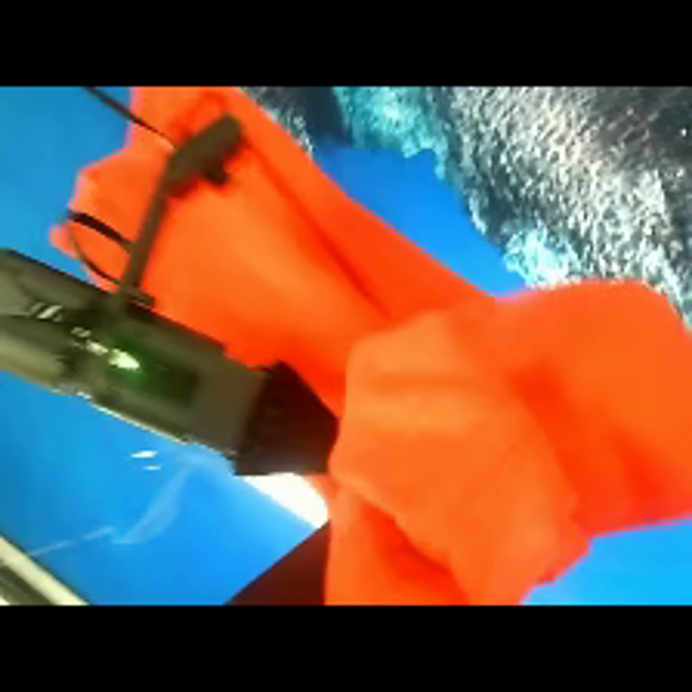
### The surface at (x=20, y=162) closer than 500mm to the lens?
No.

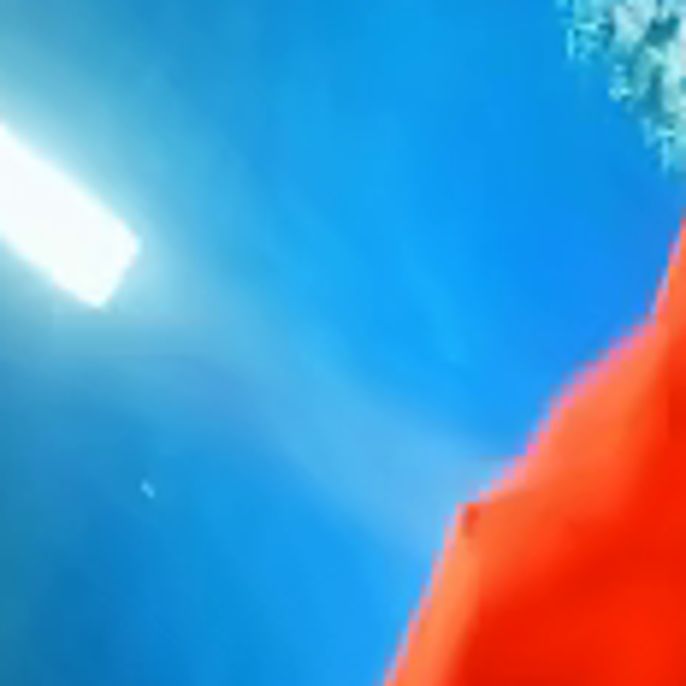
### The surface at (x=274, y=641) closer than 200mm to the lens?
No.

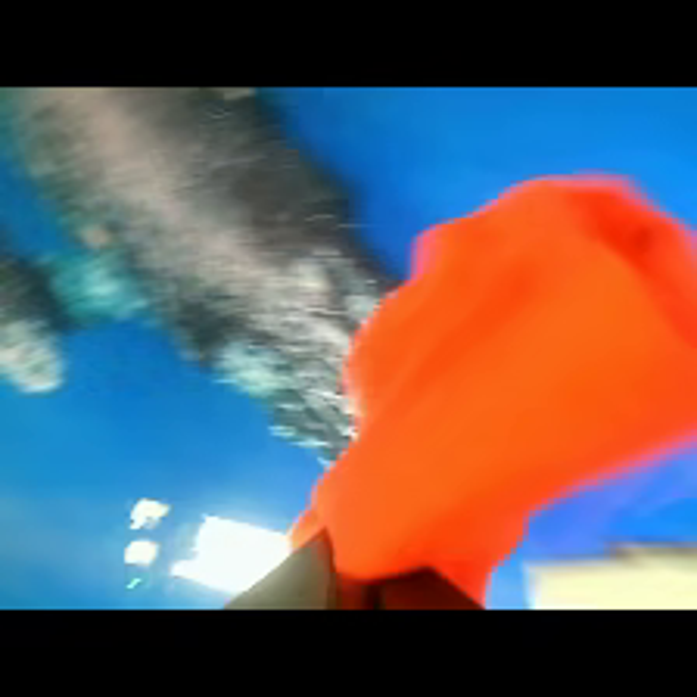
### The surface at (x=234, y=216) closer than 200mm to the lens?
No.

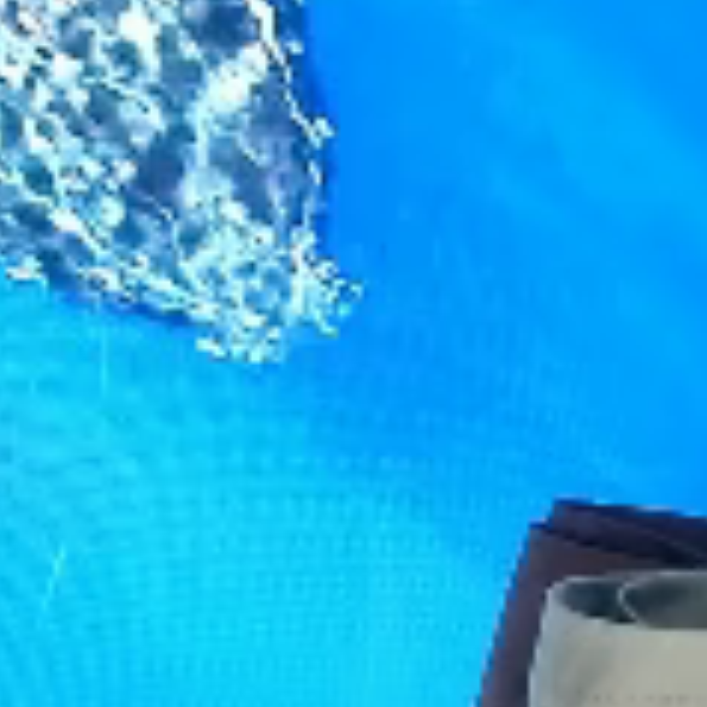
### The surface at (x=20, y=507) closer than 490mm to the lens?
Yes.

